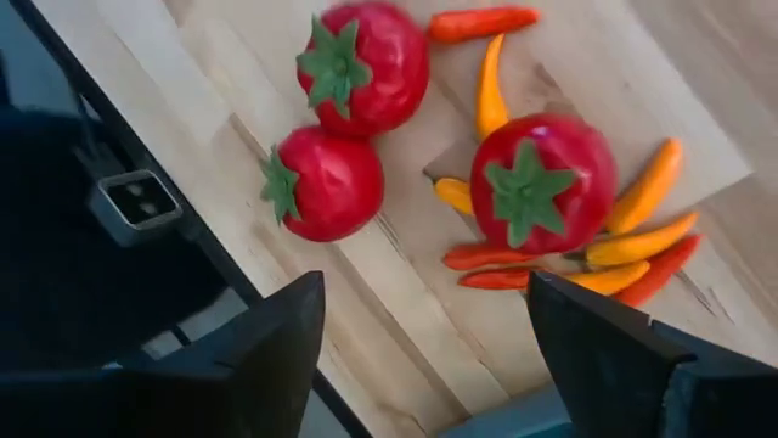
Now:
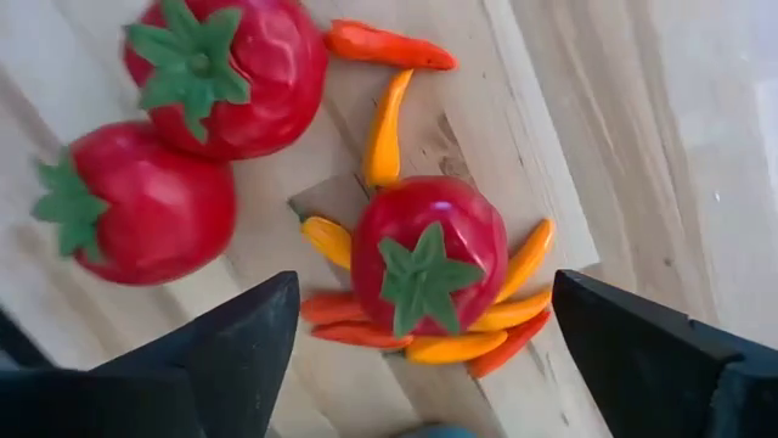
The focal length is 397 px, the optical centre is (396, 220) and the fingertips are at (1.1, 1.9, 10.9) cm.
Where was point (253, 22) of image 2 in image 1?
[367, 26]
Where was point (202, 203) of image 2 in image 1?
[357, 171]
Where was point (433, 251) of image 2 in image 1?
[531, 166]
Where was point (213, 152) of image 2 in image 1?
[357, 129]
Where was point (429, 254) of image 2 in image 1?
[528, 169]
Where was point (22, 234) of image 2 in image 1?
[257, 229]
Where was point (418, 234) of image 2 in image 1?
[515, 154]
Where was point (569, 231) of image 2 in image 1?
[701, 147]
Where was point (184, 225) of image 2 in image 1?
[347, 188]
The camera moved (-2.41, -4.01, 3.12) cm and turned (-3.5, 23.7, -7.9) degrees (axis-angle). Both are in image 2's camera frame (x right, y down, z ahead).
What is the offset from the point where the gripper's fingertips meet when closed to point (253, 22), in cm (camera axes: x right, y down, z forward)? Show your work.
In image 1: (367, 26)
Lens distortion: small
Corrected for the turn = (367, 26) rotated by (3.5, -23.7, 7.9) degrees = (217, -45)
Parallax in y = -45 − 22 = -67 px
Pixels from centre = -45 − 220 = -265 px
Depth = (focal length × move down − pixels from centre × move ahead) / parallax = (397 × (-4.01) − (-265) × 3.12) / (-67) = (-1591.97 − (-826.8)) / (-67) = -765.17 / (-67) = 11.4 cm
Right of the camera = (x − centre x) × depth / focal length = (253 − 396) × 11.4 / 397 = -4.1 cm
Down from the camera = (y − centre y) × depth / focal length = (22 − 220) × 11.4 / 397 = -5.7 cm
From the fingertips = (right, down, depth) − fingertips = (-4.1, -5.7, 11.4) − (1.1, 1.9, 10.9) = (-5.2, -7.6, 0.5) cm
Is that point where the fingertips would close? no
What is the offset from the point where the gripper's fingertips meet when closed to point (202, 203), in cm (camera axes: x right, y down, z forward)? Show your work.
In image 1: (357, 171)
Lens distortion: small
Corrected for the turn = (357, 171) rotated by (3.5, -23.7, 7.9) degrees = (183, 119)
Parallax in y = 119 − 203 = -84 px
Pixels from centre = 119 − 220 = -101 px
Depth = (focal length × move down − pixels from centre × move ahead) / parallax = (397 × (-4.01) − (-101) × 3.12) / (-84) = (-1591.97 − (-315.12)) / (-84) = -1276.85 / (-84) = 15.2 cm
Right of the camera = (x − centre x) × depth / focal length = (202 − 396) × 15.2 / 397 = -7.4 cm
Down from the camera = (y − centre y) × depth / focal length = (203 − 220) × 15.2 / 397 = -0.7 cm
From the fingertips = (right, down, depth) − fingertips = (-7.4, -0.7, 15.2) − (1.1, 1.9, 10.9) = (-8.5, -2.6, 4.3) cm
Is that point where the fingertips would close? no
